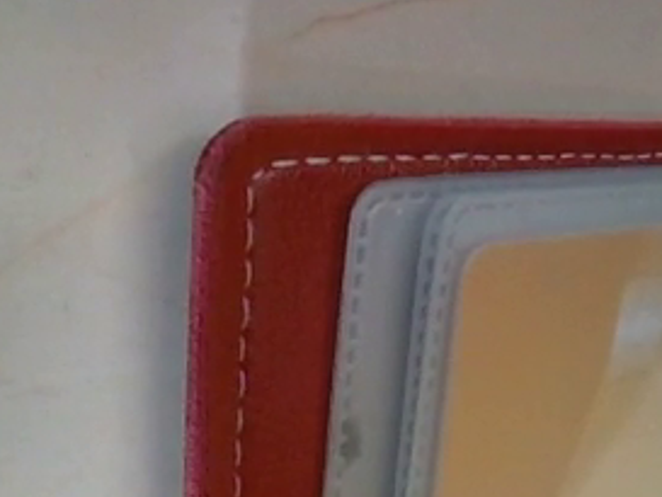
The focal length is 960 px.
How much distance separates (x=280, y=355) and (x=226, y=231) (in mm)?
11

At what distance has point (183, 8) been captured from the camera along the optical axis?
70 mm

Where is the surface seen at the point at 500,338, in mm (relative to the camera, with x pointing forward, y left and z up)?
(83, -15, -8)

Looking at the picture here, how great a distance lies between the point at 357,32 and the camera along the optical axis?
0.258 feet

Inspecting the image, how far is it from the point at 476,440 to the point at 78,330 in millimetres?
36

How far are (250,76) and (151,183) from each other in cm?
1.1

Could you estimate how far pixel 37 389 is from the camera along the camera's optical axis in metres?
0.070

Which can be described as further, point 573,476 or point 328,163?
point 573,476

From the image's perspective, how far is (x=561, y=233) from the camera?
8.5cm

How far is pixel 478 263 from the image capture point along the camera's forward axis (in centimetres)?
8.0

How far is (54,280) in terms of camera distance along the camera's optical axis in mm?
68

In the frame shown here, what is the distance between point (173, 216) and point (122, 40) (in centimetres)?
1.3

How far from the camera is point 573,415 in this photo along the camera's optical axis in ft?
0.304

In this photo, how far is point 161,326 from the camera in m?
0.074

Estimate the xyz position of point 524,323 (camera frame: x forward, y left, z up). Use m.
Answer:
(0.085, -0.017, -0.007)

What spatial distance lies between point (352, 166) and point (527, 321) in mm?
23

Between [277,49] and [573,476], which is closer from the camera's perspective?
[277,49]

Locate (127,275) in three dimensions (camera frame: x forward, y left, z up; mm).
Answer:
(72, 15, -2)

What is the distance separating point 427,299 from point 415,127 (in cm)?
1.4

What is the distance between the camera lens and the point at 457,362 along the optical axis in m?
0.081
